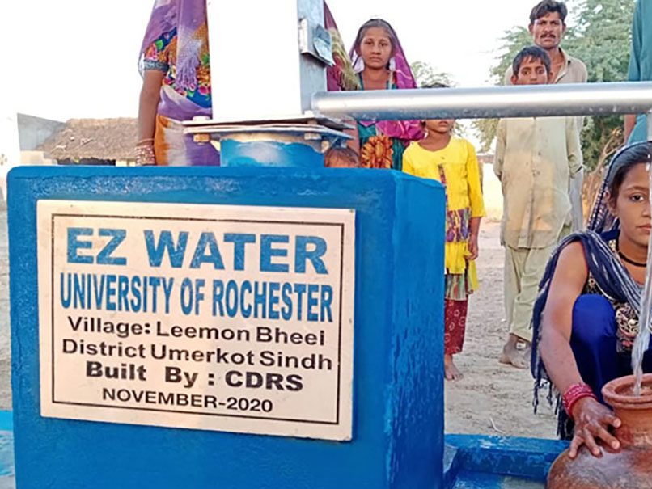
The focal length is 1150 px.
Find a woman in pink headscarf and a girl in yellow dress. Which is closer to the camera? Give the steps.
Woman in pink headscarf: at (382, 75), depth ≈ 414.4 cm
Girl in yellow dress: at (460, 221), depth ≈ 464.7 cm
Comparison: 414.4 < 464.7
Answer: woman in pink headscarf
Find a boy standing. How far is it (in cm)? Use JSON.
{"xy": [533, 200], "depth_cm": 494.2}
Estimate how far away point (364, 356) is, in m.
2.141
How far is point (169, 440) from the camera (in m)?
2.198
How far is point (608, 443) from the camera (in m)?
2.328
